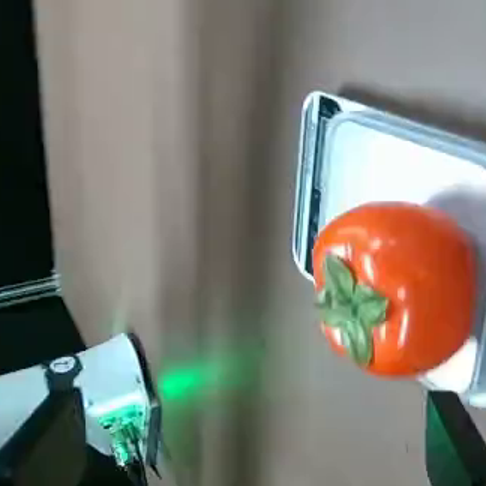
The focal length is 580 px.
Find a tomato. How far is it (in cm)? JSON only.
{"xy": [395, 264], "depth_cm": 25.9}
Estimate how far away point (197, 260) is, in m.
0.693
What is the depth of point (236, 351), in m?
0.636
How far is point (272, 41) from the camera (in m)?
0.489
